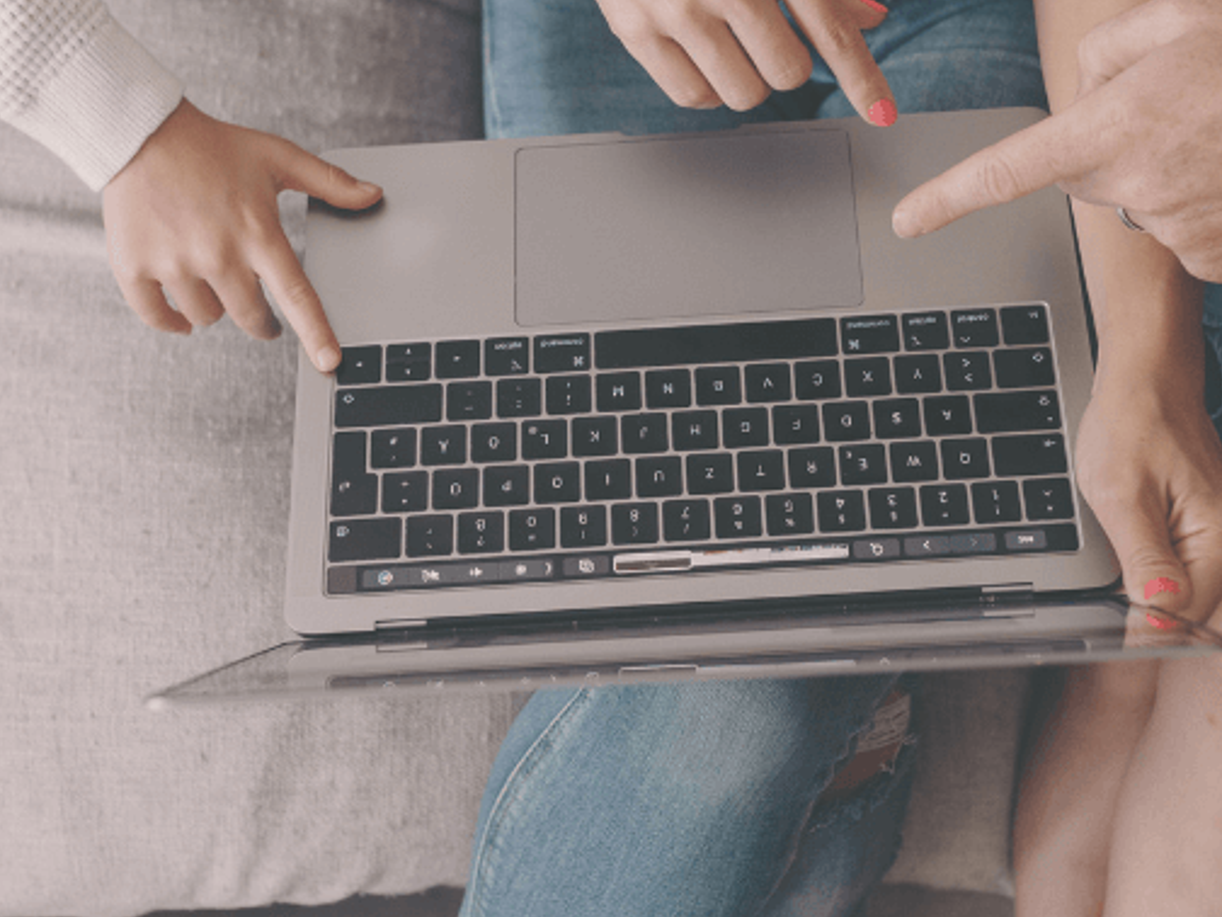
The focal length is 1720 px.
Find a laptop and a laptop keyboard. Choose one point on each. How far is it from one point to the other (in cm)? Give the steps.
Laptop: at (692, 423), depth ≈ 65.6 cm
Laptop keyboard: at (699, 452), depth ≈ 65.1 cm
Difference in the image plane ≈ 1.1 cm
Depth difference = 65.6 − 65.1 = 0.5 cm
Distance = √(difference in the image plane² + depth difference²) = √(1.1² + 0.5²) = 1.2 cm
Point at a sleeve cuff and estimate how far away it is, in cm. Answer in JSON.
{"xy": [100, 105], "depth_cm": 68.4}
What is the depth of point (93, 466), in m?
0.788
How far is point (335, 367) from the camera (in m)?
0.667
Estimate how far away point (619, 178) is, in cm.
70.1
